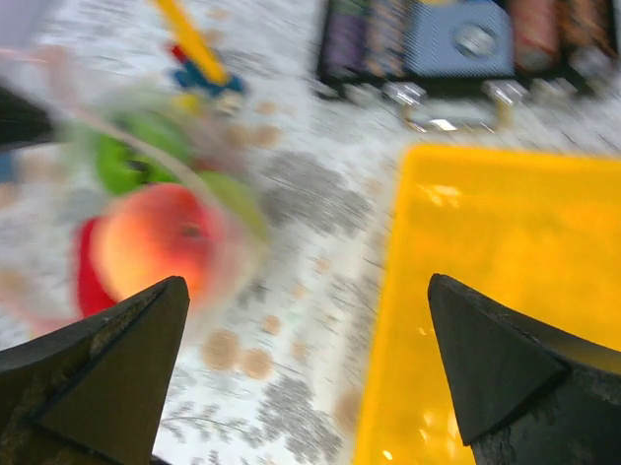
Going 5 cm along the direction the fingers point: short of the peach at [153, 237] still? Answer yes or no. Yes.
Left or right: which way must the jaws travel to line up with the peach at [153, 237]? It's left for the peach at [153, 237].
